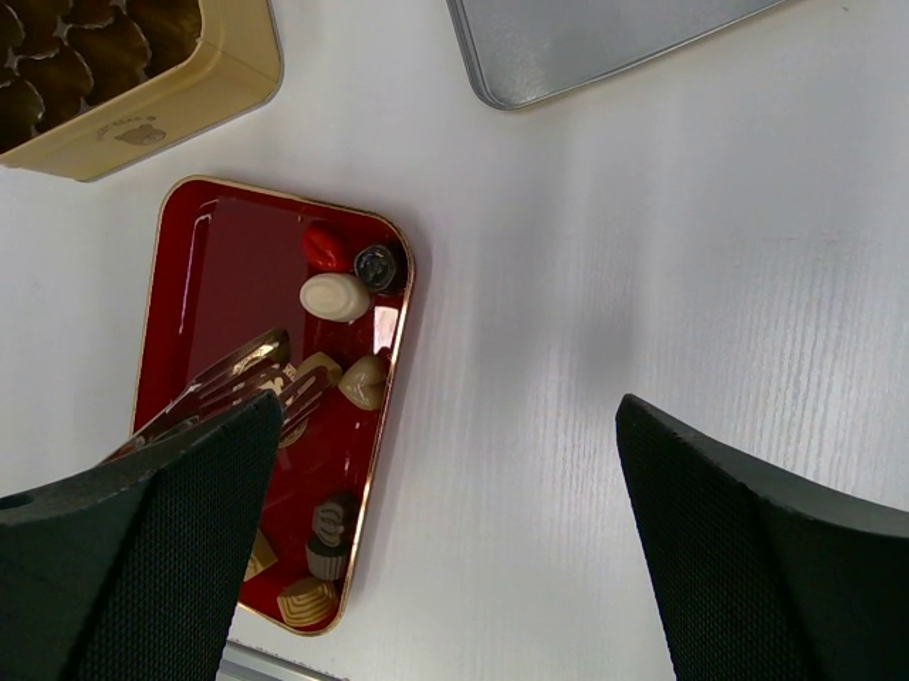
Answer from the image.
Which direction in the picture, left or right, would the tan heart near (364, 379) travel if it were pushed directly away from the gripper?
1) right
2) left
2
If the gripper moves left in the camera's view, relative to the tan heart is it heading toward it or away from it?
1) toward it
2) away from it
1
